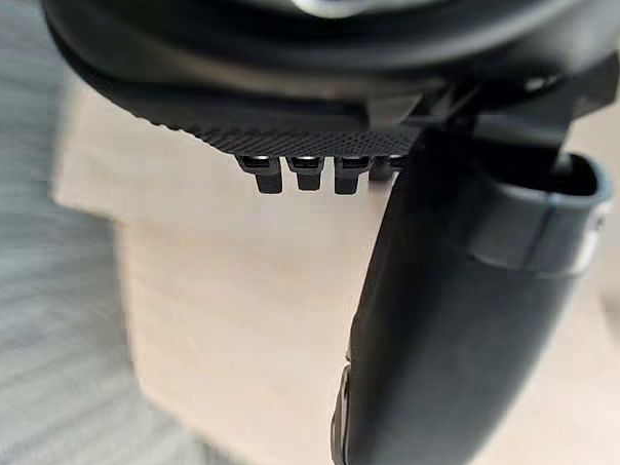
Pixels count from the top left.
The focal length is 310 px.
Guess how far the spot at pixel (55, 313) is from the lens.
roughly 609 mm
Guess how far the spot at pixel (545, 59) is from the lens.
roughly 42 mm
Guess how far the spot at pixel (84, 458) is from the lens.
roughly 600 mm
